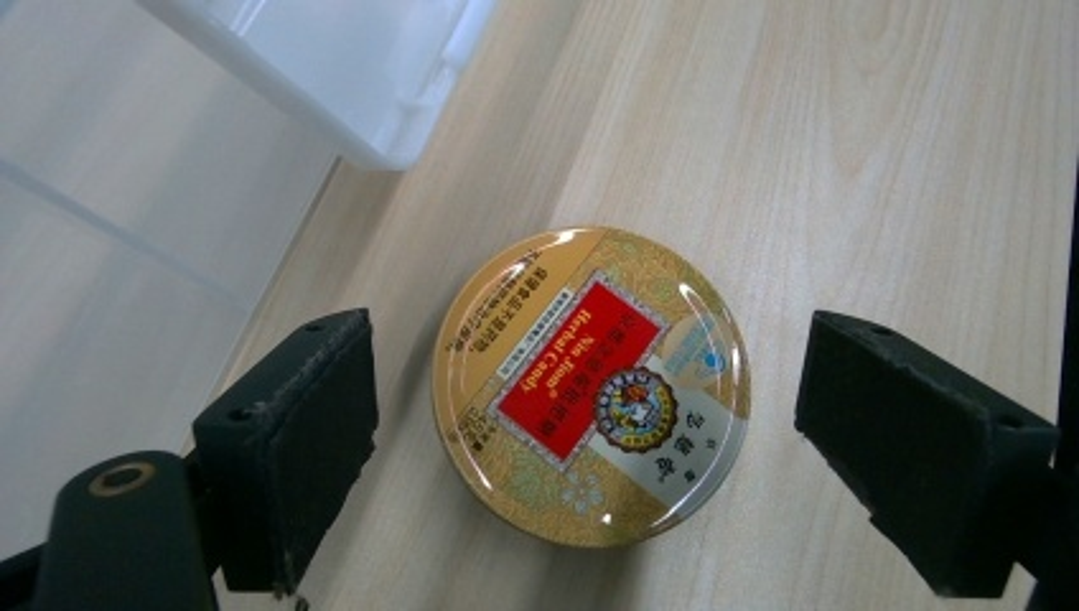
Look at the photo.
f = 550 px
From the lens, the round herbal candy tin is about 12.1 cm away.
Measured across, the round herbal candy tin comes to 6.9 cm.
